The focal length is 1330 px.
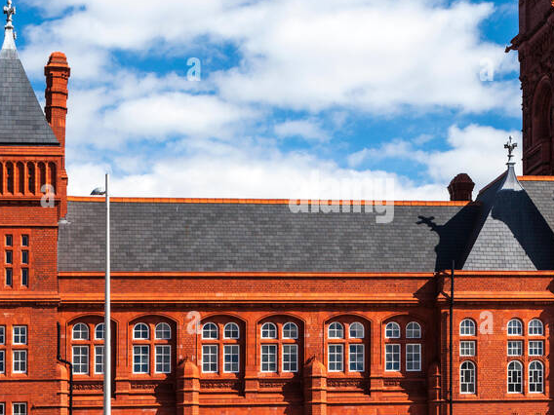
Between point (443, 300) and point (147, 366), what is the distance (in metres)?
12.7

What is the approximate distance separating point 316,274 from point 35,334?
11.9 metres

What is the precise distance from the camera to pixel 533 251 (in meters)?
57.7

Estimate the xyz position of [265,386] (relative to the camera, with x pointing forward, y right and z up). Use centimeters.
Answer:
(5575, -47, -754)

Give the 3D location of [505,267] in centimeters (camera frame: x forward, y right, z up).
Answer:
(5698, 990, -259)

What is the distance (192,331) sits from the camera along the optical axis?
55.6 m

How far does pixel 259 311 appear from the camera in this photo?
5604 centimetres

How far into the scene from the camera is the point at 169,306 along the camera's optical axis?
182 ft

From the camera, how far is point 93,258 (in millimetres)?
56122

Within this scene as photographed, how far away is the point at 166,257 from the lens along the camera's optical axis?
56.8 metres

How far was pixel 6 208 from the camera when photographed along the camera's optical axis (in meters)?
54.7

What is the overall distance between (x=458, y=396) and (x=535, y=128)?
1858cm

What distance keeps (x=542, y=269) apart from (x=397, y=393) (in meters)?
8.35

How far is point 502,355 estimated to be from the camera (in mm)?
56045

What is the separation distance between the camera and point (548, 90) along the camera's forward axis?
220 ft

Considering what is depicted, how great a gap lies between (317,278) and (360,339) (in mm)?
3218

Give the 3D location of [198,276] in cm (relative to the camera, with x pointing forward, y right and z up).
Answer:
(5573, -328, -289)

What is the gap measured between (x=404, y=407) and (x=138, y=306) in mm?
12051
